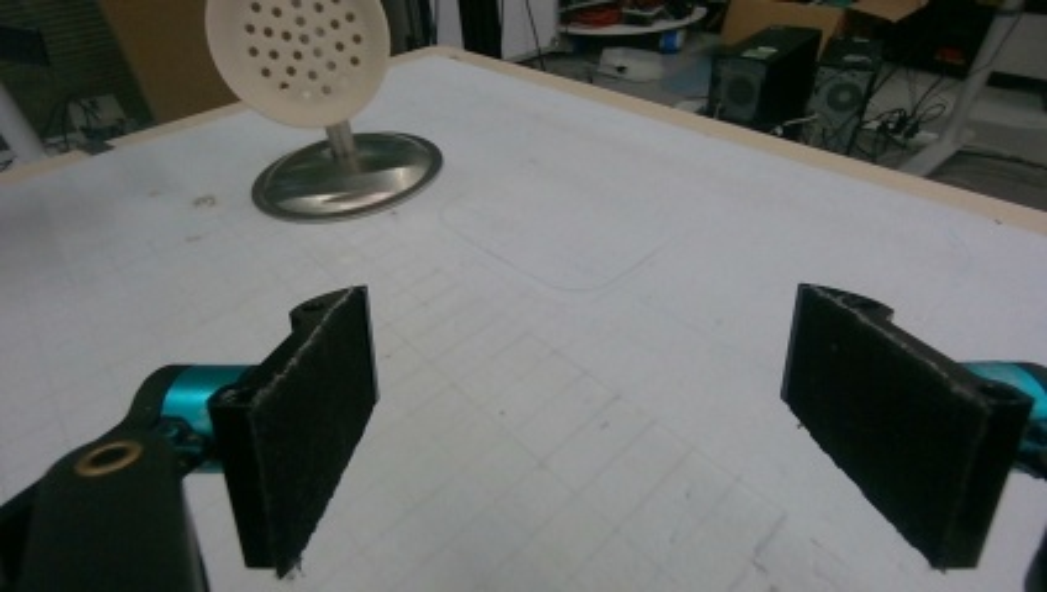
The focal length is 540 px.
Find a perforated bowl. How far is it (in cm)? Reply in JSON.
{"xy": [300, 53], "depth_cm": 35.0}
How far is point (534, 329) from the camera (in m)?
0.275
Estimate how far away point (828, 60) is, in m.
1.523
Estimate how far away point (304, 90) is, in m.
0.355
